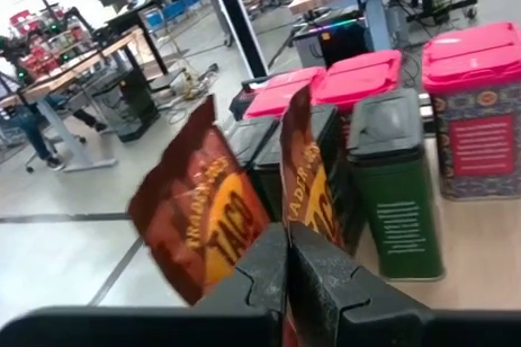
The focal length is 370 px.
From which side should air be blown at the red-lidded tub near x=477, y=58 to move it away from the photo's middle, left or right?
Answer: Left.
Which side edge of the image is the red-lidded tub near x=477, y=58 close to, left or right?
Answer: Right.
